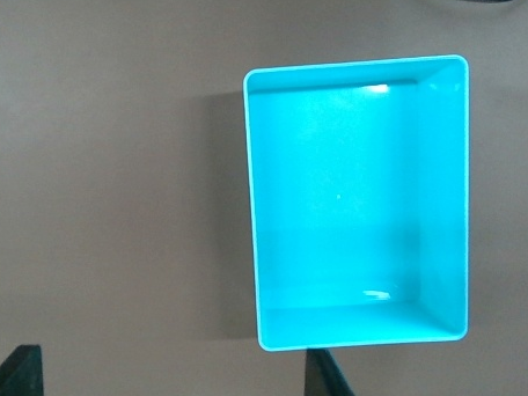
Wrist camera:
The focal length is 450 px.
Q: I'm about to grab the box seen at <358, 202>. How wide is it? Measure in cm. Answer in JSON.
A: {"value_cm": 25.6}
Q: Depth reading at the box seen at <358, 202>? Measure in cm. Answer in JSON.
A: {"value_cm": 59.6}
